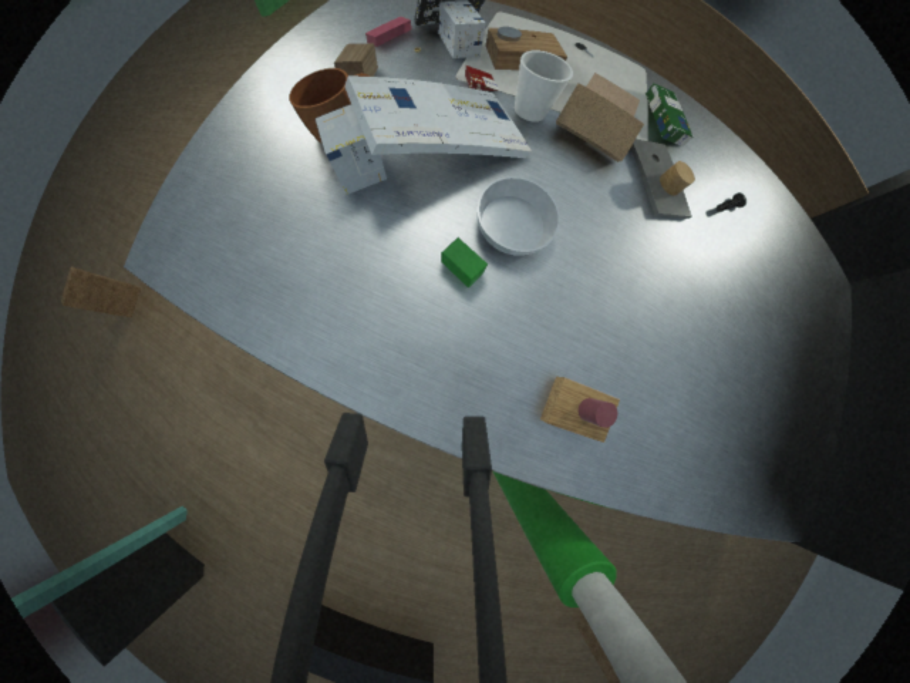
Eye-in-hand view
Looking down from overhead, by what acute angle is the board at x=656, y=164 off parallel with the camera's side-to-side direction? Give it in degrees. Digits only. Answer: 83
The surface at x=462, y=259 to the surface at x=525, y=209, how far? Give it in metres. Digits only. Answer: 0.120
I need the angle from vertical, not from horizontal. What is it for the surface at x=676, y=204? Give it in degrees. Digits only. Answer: 90
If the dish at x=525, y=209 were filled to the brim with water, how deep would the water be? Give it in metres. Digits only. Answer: 0.033
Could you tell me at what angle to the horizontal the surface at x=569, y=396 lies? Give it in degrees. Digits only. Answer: 0
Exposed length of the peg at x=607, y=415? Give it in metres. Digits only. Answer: 0.043
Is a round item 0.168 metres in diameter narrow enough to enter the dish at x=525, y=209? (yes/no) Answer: no
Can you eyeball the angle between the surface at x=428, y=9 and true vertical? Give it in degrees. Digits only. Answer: 31
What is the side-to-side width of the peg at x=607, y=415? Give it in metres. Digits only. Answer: 0.026
